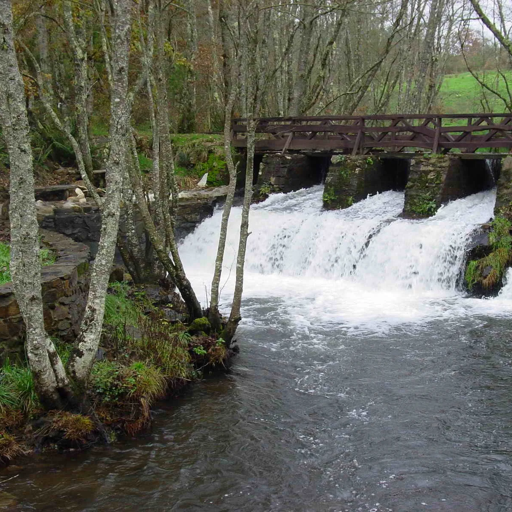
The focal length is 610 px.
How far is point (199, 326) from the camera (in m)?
8.391
